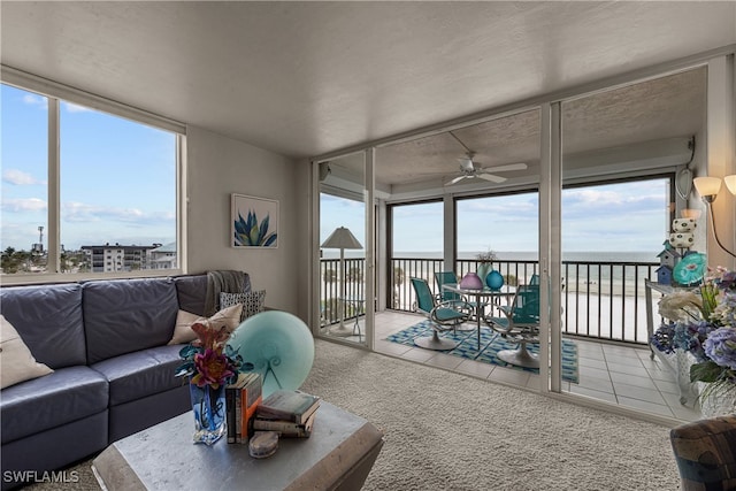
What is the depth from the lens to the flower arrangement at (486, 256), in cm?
509.4
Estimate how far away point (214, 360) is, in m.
1.16
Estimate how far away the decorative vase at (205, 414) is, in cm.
120.8
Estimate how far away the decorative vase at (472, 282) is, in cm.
360.0
